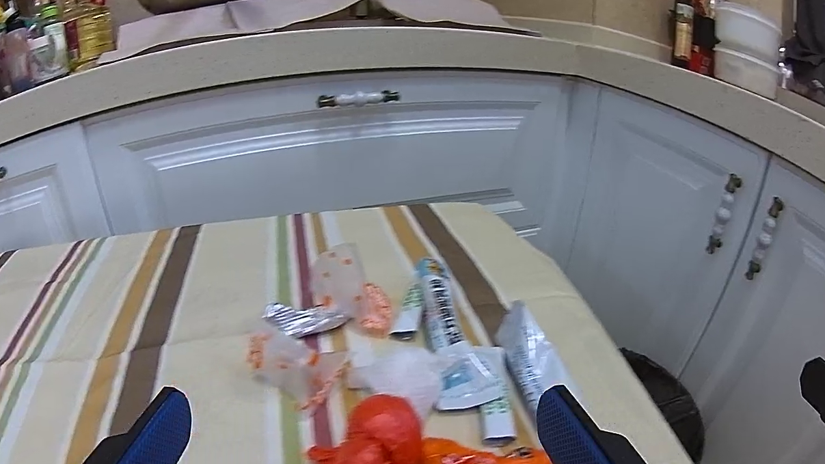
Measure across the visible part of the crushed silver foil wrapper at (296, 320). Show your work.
Physical size ≈ 6.0 cm
Opposite edges: (263, 318), (342, 325)
Size in the image = sqrt((342 - 263)^2 + (325 - 318)^2) = 79 px
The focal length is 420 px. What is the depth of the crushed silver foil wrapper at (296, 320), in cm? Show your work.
Distance = focal length * physical size / size in the image = 420 * 6.0 / 79 = 31.9 cm
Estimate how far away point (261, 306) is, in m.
0.355
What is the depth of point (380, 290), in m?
0.362
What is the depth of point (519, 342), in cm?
27.2
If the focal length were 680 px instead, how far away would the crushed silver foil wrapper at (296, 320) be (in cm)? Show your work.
Distance = focal length * physical size / size in the image = 680 * 6.0 / 79 = 51.6 cm
